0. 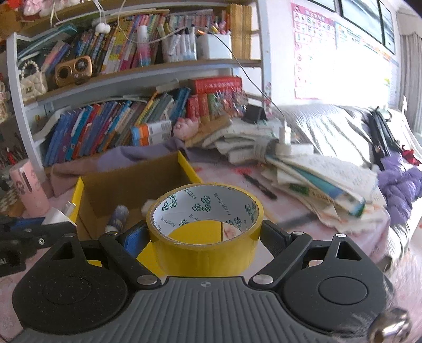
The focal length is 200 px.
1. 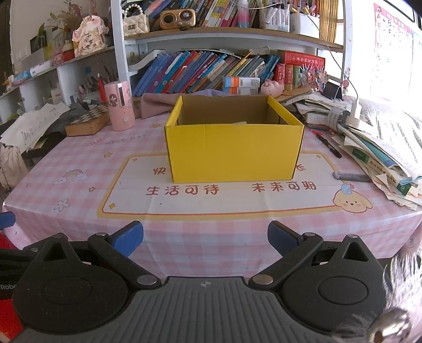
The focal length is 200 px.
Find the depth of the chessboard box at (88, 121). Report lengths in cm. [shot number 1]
58.1

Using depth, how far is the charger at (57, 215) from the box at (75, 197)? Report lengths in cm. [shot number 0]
22.1

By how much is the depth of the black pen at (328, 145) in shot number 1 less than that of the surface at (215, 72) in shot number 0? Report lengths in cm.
40.0

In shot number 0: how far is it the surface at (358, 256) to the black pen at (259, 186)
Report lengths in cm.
43.1

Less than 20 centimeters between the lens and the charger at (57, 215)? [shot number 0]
yes

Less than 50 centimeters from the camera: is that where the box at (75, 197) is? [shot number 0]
yes

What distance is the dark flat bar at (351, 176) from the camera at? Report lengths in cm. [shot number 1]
36.2

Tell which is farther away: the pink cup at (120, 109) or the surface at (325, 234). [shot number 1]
pink cup at (120, 109)

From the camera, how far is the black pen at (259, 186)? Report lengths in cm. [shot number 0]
48.5

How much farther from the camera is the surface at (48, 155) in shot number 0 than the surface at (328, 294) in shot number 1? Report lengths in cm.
55.8

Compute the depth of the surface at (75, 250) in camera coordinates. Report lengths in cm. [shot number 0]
6.5

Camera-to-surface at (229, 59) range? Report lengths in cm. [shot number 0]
61.3

